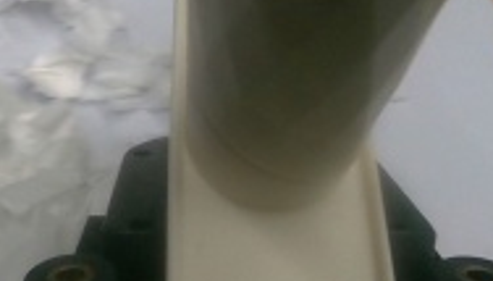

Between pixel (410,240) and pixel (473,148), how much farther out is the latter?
Around 205 millimeters
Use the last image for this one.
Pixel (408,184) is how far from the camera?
Around 258 millimeters
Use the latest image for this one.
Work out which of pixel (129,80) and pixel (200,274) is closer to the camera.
Pixel (200,274)
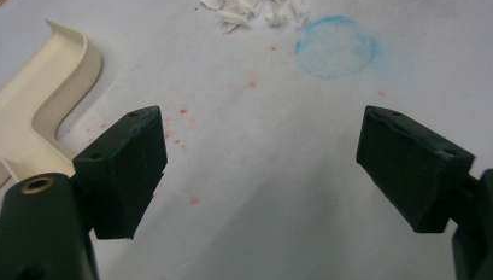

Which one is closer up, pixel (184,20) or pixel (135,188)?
Pixel (135,188)
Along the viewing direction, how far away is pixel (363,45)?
Around 148 millimeters
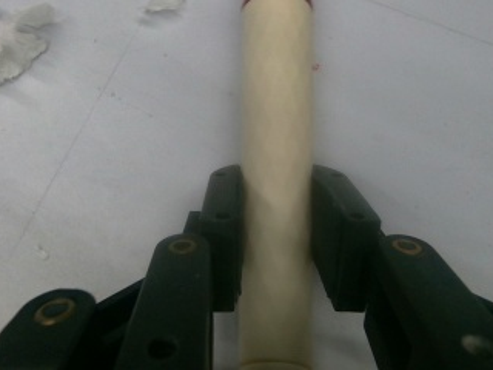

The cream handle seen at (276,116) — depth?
Around 88 millimeters
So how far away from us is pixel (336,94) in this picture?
Around 119 millimeters
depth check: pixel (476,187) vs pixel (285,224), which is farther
Pixel (476,187)
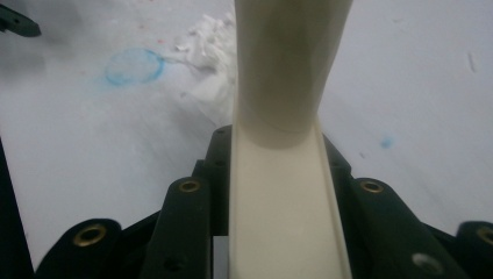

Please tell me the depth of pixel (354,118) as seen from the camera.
Around 193 millimeters
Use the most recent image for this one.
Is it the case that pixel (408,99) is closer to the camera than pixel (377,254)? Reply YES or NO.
NO
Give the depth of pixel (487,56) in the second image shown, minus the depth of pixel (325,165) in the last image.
46 millimeters
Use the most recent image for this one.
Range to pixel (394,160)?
Around 176 millimeters
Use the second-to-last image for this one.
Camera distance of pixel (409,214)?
Around 110 millimeters
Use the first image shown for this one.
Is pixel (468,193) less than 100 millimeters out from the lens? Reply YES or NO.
NO
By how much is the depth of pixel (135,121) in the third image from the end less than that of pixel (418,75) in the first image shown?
214 millimeters
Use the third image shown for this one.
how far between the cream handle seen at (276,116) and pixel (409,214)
Around 58 millimeters
